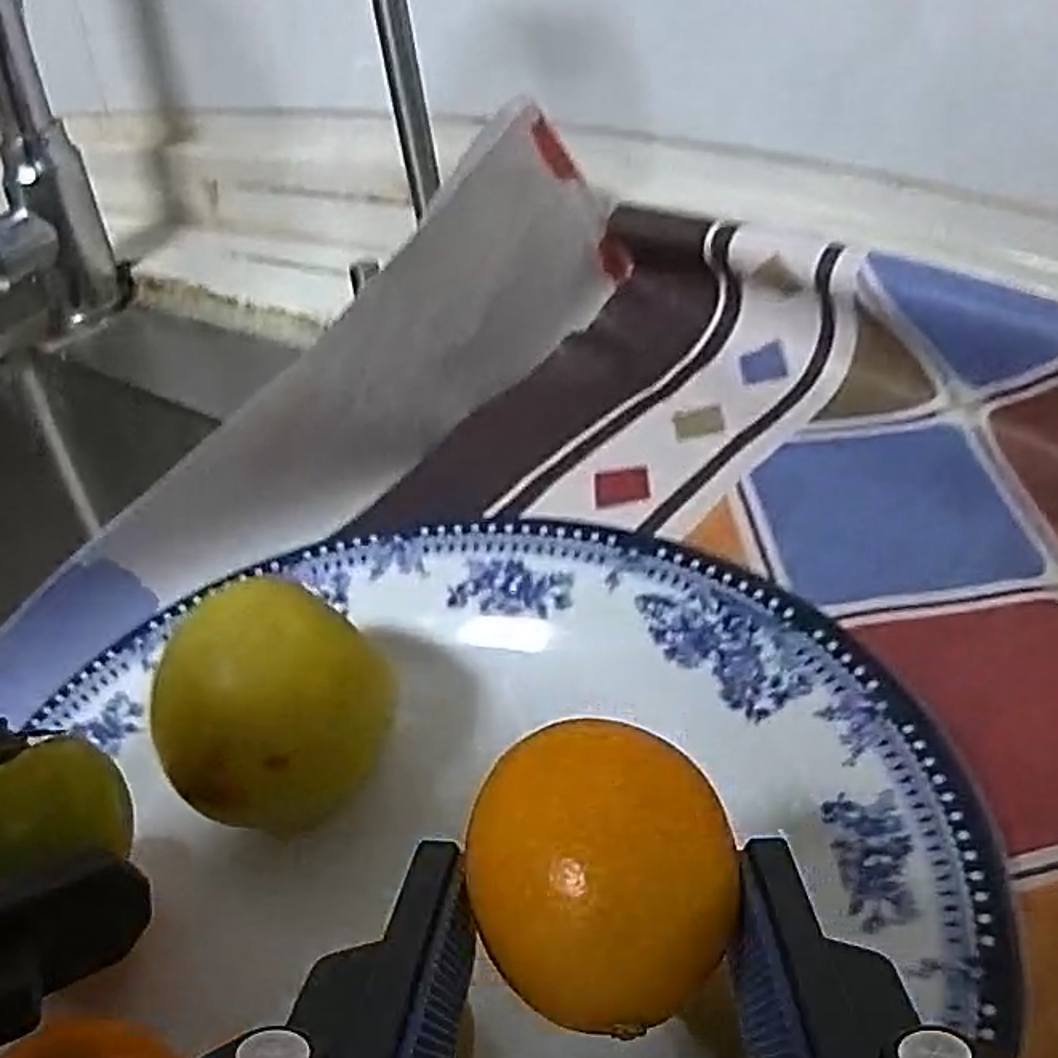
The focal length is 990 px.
If the gripper drifted off the tap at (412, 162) and ended up over the smooth round orange at (599, 847), which way did it drift, right or left?
(A) left
(B) right
=> (B)
First claim: the smooth round orange at (599, 847) is closer to the camera than the tap. Second claim: the tap is closer to the camera than the smooth round orange at (599, 847). Which should be rejected, the second claim or the first claim?
(A) the second claim
(B) the first claim
=> (A)
Would it be incorrect to say the smooth round orange at (599, 847) sits farther from the lens than the tap?
(A) no
(B) yes
=> (B)
After mirroring the image left-to-right, would the smooth round orange at (599, 847) sit to the right or left of the tap?
(A) right
(B) left
=> (B)
After applying np.flipud to the image, which would appear higher, the smooth round orange at (599, 847) or the tap?
(A) the smooth round orange
(B) the tap
=> (A)
